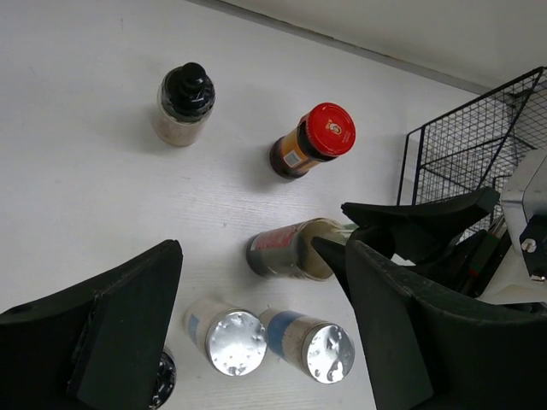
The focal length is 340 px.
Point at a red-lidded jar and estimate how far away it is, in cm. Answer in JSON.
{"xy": [323, 136], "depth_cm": 38.8}
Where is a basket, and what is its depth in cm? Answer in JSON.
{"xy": [497, 124], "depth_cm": 74.6}
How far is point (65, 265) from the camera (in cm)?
38.4
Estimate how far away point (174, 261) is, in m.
0.139
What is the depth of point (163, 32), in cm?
47.3
